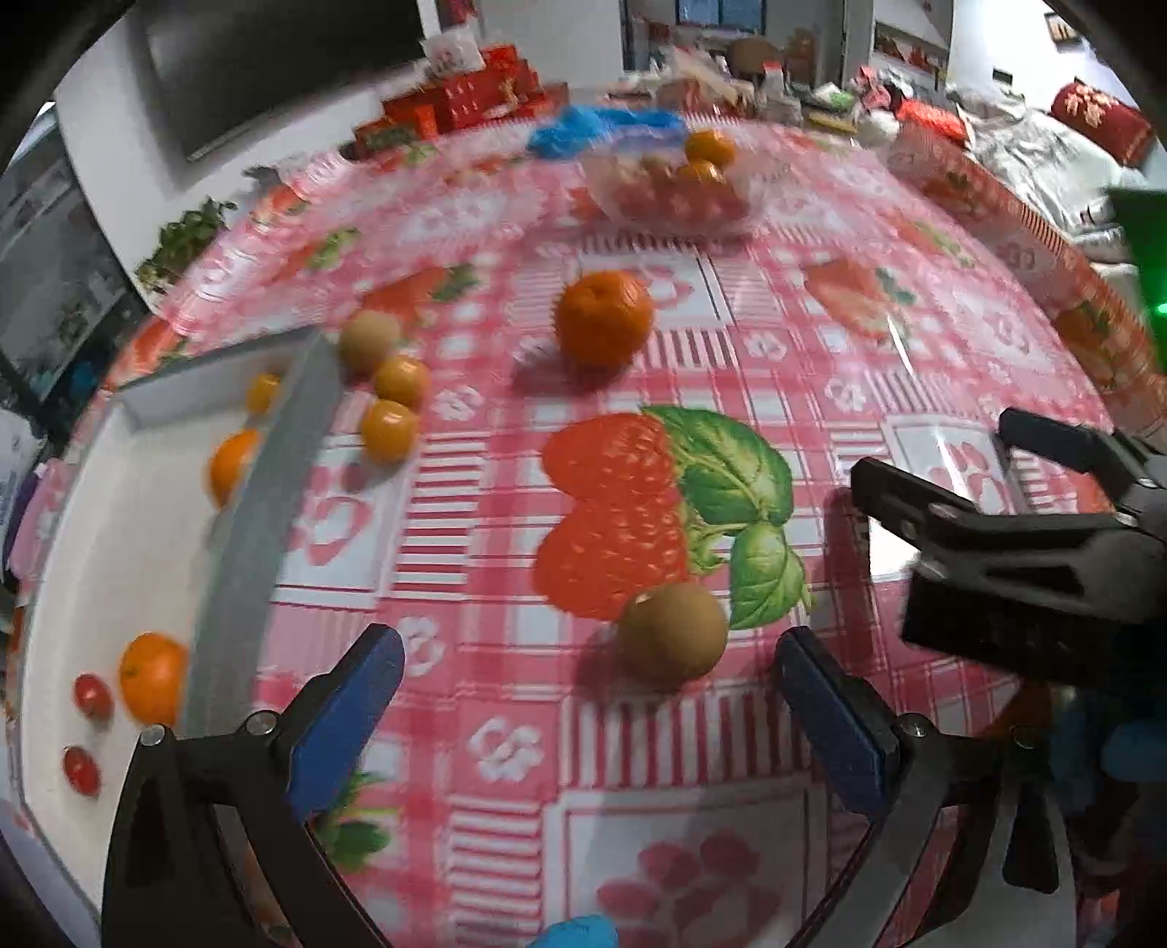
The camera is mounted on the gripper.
Input: Would the small orange located at x=605, y=311 need a longer hook than the kiwi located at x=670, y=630 to pull it in to the camera?
Output: yes
Input: To line the tangerine located at x=233, y=456 up vertically with the small orange located at x=605, y=311 in the picture, must the tangerine located at x=233, y=456 slide to the right?
Output: yes
Input: If a hand at the photo's centre reaches for the tangerine located at x=233, y=456, does it go right or left?
Output: left
Input: If a printer prints this photo starting from its top edge, which of the small orange located at x=605, y=311 or the kiwi gets printed first?
Output: the small orange
